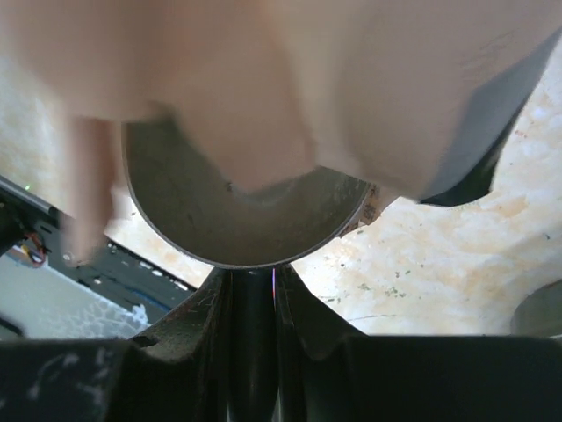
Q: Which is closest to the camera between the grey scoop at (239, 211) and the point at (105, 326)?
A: The grey scoop at (239, 211), by the look of it.
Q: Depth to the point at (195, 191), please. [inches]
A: 5.3 in, roughly.
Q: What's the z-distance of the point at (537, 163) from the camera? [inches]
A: Roughly 9.5 in.
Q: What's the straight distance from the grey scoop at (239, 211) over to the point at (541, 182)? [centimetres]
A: Estimated: 21.3 cm.
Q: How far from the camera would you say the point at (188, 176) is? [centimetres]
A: Estimated at 13.5 cm.
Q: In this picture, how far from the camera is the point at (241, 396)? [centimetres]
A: It's about 10.3 cm away.
